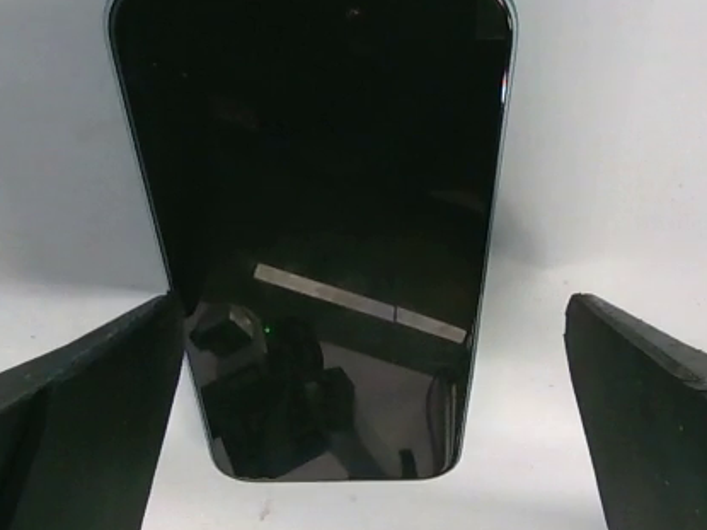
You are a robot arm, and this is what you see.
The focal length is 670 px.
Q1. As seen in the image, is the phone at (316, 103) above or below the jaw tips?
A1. Above.

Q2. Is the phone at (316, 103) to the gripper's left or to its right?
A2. Left.

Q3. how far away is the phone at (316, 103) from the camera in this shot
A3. Approximately 12.2cm.

